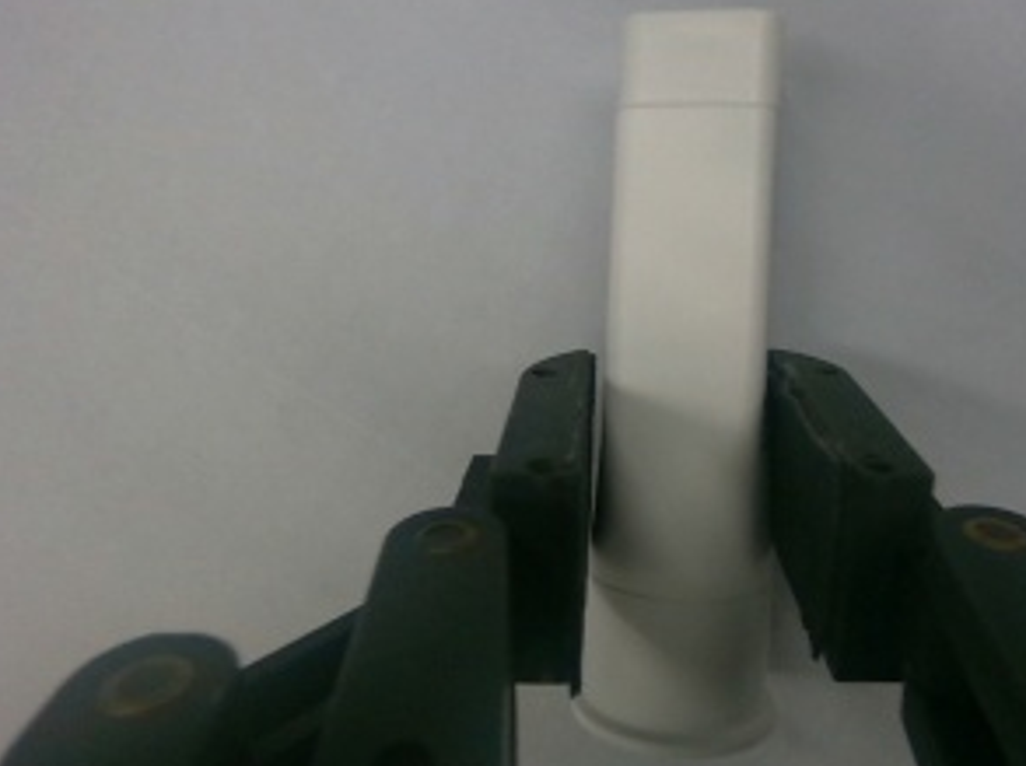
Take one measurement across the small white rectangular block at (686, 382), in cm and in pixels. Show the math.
Physical size ≈ 1.8 cm
Edges: (598, 382), (763, 383)
Size in the image = √((763 − 598)² + (383 − 382)²) = 165 px
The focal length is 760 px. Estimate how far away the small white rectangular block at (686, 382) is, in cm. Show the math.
Depth = focal length × physical size ÷ size in the image = 760 × 1.8 ÷ 165 = 8.3 cm
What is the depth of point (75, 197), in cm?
13.0
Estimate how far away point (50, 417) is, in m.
0.133
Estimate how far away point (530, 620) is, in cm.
7.1
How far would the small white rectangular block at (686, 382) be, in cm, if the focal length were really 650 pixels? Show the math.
Depth = focal length × physical size ÷ size in the image = 650 × 1.8 ÷ 165 = 7.1 cm
